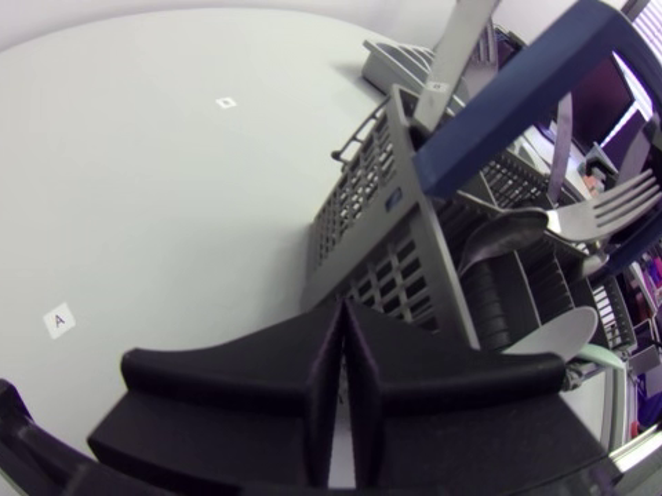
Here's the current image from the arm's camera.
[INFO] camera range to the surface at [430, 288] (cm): 9.4
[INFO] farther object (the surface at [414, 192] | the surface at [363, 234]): surface at [363, 234]
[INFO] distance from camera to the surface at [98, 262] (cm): 14.5
